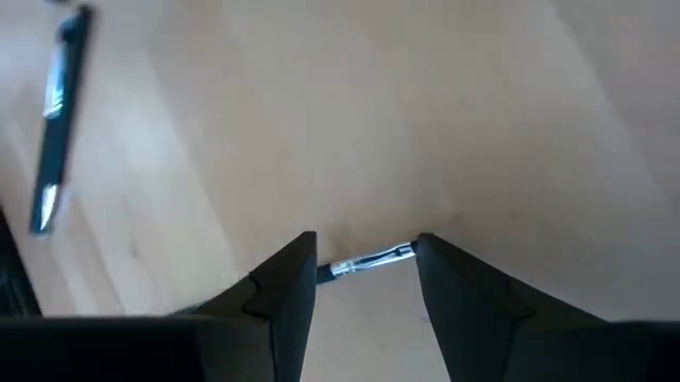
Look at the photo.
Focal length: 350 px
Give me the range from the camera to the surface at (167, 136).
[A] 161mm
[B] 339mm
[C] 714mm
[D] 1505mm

A

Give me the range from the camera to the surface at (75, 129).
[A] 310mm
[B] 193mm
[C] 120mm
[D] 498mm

B

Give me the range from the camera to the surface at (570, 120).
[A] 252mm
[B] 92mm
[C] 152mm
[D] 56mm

B

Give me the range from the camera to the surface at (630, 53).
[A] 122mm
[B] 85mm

B

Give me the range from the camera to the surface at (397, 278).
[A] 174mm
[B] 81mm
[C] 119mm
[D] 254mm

C

